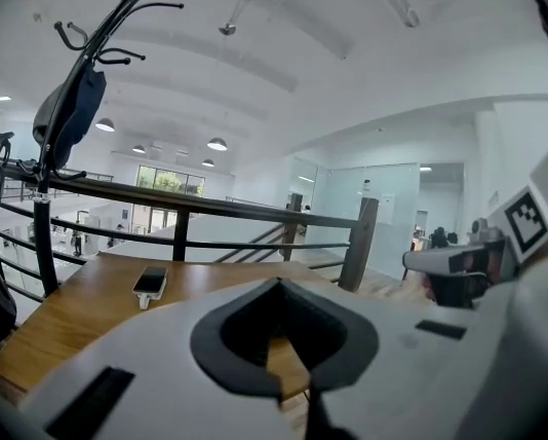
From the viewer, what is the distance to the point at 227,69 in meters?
2.38

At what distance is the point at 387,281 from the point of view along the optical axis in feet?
9.05

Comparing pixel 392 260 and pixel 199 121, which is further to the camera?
pixel 199 121

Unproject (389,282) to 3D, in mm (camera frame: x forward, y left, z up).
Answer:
(2712, -2370, -1337)

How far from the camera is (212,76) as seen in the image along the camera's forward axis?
8.362 feet

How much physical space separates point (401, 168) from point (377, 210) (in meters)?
2.31

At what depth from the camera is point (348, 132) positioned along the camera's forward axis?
1.93 metres

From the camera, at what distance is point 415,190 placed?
2.56 metres

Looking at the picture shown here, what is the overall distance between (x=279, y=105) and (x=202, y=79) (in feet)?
6.84

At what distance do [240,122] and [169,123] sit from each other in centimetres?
241.8

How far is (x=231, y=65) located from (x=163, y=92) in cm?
207.8

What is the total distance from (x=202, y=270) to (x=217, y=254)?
1.57 m

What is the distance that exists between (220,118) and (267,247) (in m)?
4.75

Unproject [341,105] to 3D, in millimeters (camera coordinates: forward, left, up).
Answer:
(1921, -1061, 1761)

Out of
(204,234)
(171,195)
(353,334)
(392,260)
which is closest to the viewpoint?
(353,334)

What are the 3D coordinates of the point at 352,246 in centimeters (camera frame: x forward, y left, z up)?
(151.9, -81.4, -28.4)

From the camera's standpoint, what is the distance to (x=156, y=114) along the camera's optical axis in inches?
136.52

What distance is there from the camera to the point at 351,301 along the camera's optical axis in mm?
72

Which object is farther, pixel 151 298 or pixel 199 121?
pixel 199 121

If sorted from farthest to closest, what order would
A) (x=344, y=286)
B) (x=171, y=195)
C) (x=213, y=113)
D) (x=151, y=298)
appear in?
(x=213, y=113), (x=344, y=286), (x=171, y=195), (x=151, y=298)

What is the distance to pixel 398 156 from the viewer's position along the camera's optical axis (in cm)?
278.4

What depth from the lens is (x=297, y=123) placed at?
289.4cm

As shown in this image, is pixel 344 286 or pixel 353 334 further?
pixel 344 286
